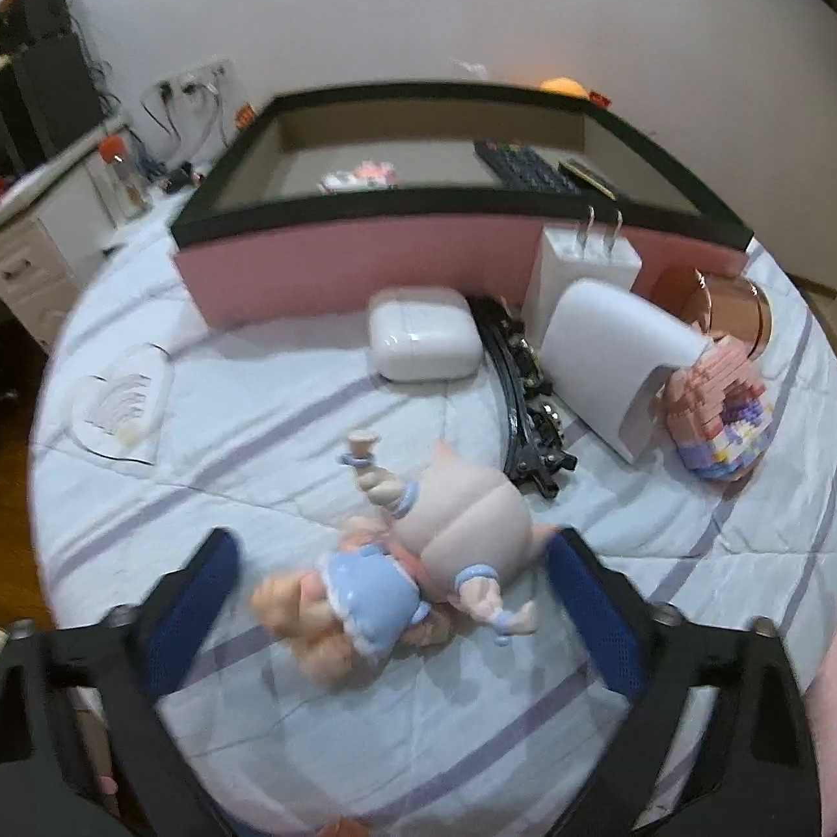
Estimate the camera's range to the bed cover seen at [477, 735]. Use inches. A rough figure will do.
3 inches
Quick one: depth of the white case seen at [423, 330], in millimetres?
146 millimetres
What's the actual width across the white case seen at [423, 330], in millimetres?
42 millimetres
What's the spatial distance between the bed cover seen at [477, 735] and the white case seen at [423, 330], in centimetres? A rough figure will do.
14 centimetres
